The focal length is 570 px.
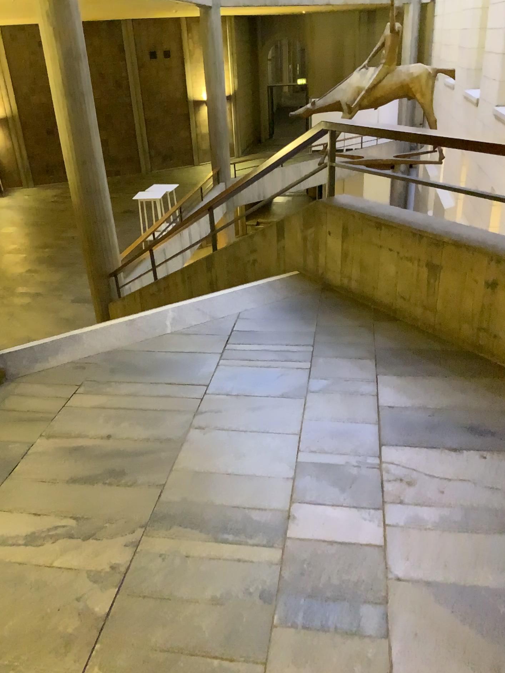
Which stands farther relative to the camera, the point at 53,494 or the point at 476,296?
the point at 476,296

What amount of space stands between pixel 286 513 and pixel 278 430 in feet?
1.48

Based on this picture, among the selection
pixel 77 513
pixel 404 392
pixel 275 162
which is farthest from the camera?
pixel 275 162

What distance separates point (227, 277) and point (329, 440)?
2.73 m

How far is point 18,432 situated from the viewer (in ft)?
7.72

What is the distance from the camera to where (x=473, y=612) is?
4.99ft

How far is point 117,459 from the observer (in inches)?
85.3

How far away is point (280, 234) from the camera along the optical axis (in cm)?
398

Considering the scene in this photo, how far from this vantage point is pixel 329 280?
3548 mm

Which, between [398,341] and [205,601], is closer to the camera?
[205,601]

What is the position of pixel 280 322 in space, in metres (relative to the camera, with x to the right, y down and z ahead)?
(0.16, -0.07, 3.15)

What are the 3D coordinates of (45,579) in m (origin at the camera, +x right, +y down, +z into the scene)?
(-0.61, 0.72, 1.69)

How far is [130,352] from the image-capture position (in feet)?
9.62

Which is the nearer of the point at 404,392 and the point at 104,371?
the point at 404,392

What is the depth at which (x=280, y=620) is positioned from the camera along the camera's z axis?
1.53m

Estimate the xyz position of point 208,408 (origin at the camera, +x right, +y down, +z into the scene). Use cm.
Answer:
(-19, 31, 244)

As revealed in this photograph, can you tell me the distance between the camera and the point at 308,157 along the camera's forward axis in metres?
3.71

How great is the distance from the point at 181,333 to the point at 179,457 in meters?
1.06

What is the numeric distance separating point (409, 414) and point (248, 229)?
2430mm

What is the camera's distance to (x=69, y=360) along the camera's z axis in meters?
2.88

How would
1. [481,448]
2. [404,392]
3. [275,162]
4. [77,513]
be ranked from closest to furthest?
[77,513] < [481,448] < [404,392] < [275,162]

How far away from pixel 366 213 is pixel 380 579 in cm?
209

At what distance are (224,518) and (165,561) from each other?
0.24 metres
